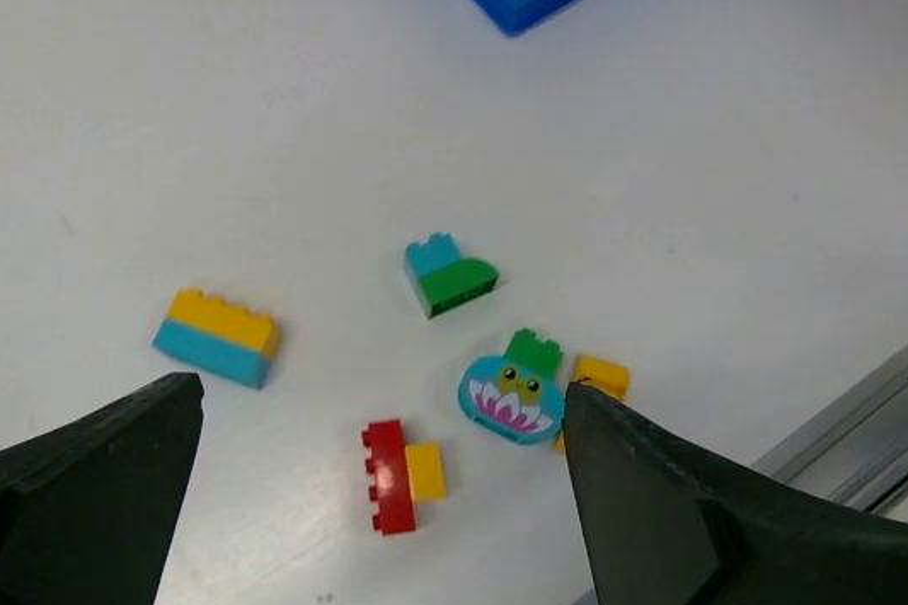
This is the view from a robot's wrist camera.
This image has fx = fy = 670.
Reading the image line by line, starting at the top like a page of text, which of the red lego at column 384, row 437 or the yellow-cyan lego at column 225, row 321 comes earlier? the yellow-cyan lego
If paint floods the photo upward from the bottom, does the red lego at column 384, row 437 stay clear of it longer than the yellow-cyan lego at column 225, row 321? no
To widen the gap between the yellow-cyan lego at column 225, row 321 and the red lego at column 384, row 437 by nudging only the red lego at column 384, row 437, which side of the red lego at column 384, row 437 do you touch, left or right, in the camera's view? left
To centre the yellow-cyan lego at column 225, row 321, which direction would be counterproductive to pan, right or left? right
